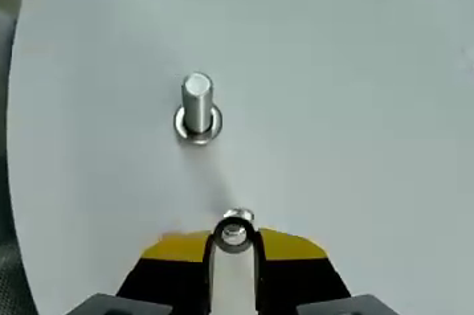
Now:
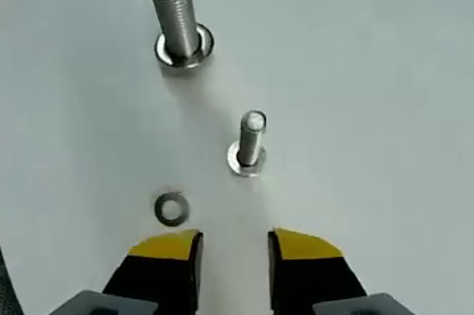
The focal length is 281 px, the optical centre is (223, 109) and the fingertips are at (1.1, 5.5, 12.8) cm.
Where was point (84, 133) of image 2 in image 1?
[105, 178]
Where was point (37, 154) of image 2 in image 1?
[62, 186]
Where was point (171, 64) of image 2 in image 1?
[185, 137]
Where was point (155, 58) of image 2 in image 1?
[172, 127]
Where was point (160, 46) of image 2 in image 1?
[179, 120]
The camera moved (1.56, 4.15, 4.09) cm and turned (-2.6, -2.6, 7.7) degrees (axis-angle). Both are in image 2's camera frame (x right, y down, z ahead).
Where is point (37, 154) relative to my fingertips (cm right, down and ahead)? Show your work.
In image 1: (62, 186)
Lens distortion: too large to triangulate
Depth ~ 16.0 cm
Right of the camera ~ -12.7 cm
Down from the camera ~ 3.1 cm
From the fingertips = (right, down, depth) - fingertips = (-12.7, 3.1, 16.0) - (1.1, 5.5, 12.8) = (-13.8, -2.4, 3.2) cm
Between the fingers? no
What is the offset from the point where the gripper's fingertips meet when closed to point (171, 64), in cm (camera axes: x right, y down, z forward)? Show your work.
In image 1: (185, 137)
Lens distortion: small
Corrected for the turn = (185, 137) rotated by (2.6, 2.6, -7.7) degrees = (201, 128)
Disparity in y = 128 - 64 = 64 px
Pixels from centre = 128 - 109 = 19 px
Depth = (focal length * move down - pixels from centre * move ahead) / disparity = (281 * 4.15 - 19 * 4.09) / 64 = (1166.15 - 77.71) / 64 = 1088.44 / 64 = 17.0 cm
Right of the camera = (x - centre x) * depth / focal length = (171 - 223) * 17.0 / 281 = -3.1 cm
Down from the camera = (y - centre y) * depth / focal length = (64 - 109) * 17.0 / 281 = -2.7 cm
From the fingertips = (right, down, depth) - fingertips = (-3.1, -2.7, 17.0) - (1.1, 5.5, 12.8) = (-4.2, -8.2, 4.2) cm
Between the fingers? no
